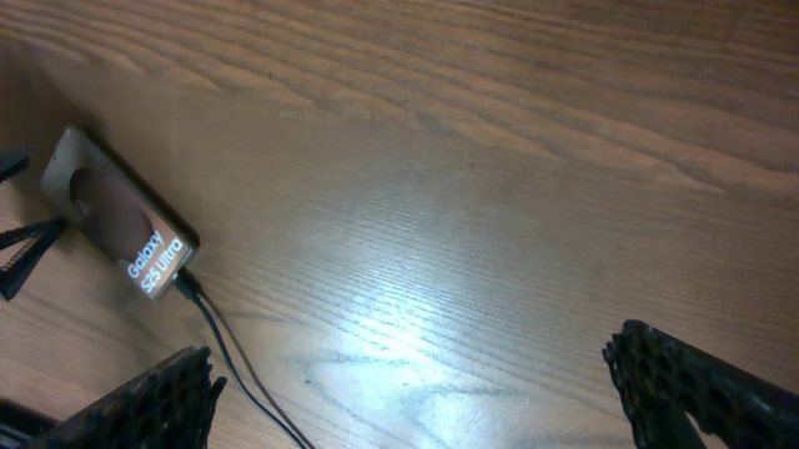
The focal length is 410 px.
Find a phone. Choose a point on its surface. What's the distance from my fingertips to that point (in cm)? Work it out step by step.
Where the fingertips would meet: at (394, 371), depth ≈ 9.5 cm
Phone: at (104, 198), depth ≈ 36.7 cm
Ahead = object depth - fingertip depth = 36.7 - 9.5 = 27.2 cm
Right of the fingertips ≈ -26.6 cm
Down from the fingertips ≈ -5.6 cm
Distance = √(ahead² + right² + down²) = √(27.2² + (-26.6)² + (-5.6)²) = 38.5 cm
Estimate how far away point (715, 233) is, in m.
0.265
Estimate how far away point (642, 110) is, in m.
0.264
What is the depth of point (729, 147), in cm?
25.6
